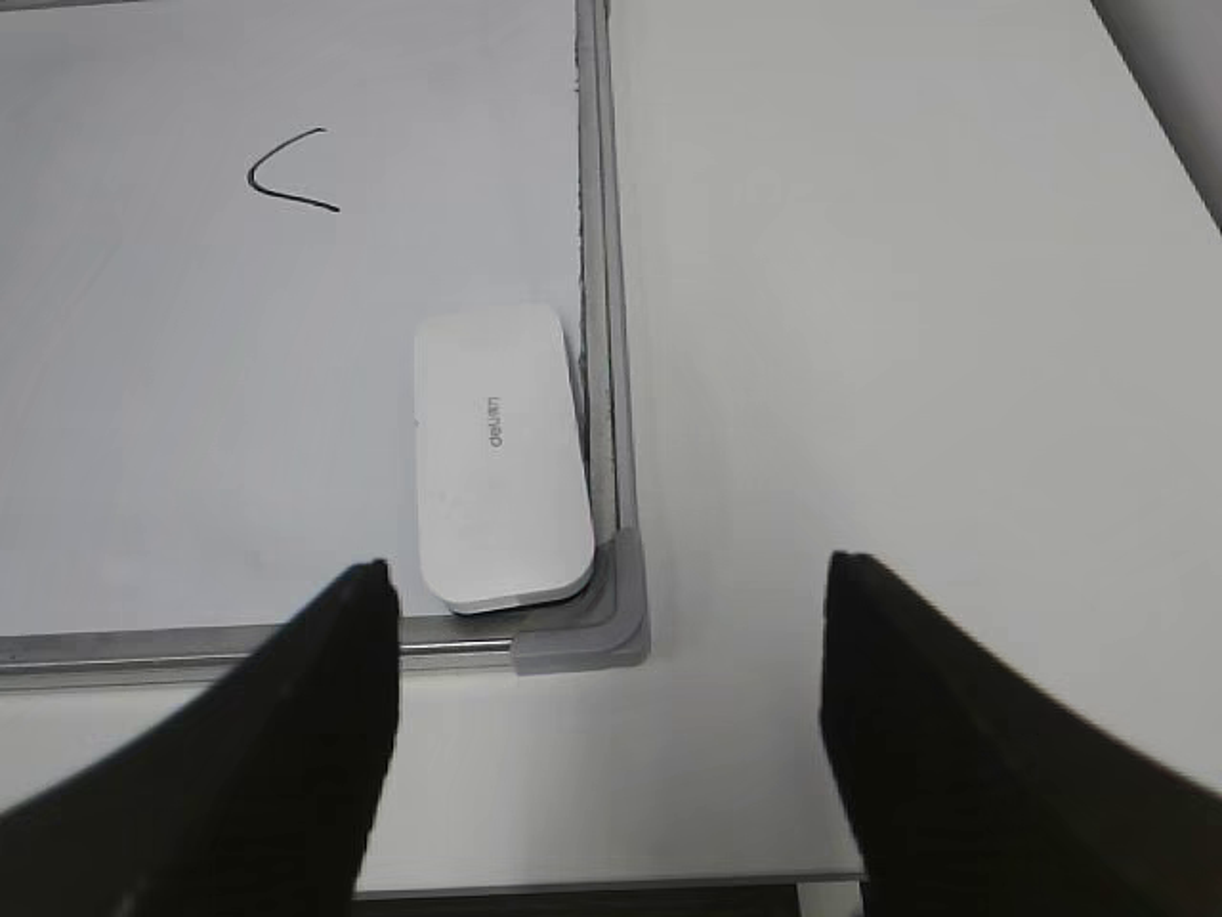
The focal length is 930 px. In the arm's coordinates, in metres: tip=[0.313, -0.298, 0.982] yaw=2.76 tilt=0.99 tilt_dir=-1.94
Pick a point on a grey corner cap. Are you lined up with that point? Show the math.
Grey corner cap: pixel (598, 631)
Spot straight below the gripper: (613, 855)
Offset right in the picture ≈ -0.004 m
Offset up in the picture ≈ 0.071 m
Picture right, in the arm's axes = (cos(yaw), sin(yaw)) = (cos(2.76), sin(2.76)) = (-0.928, 0.372)
Picture up, in the arm's axes = (-sin(yaw), cos(yaw)) = (-0.372, -0.928)
Move = offset right × picture right + offset up × picture up = -0.004 × (-0.928, 0.372) + 0.071 × (-0.372, -0.928) = (-0.023, -0.067) m
Goal = tip + move = (0.313, -0.298) + (-0.023, -0.067) = (0.290, -0.365) m
Distance to move = √((-0.023)² + (-0.067)²) = 0.071 m
Lined up (within 0.02 m)? 0.071 ≥ 0.02, so no
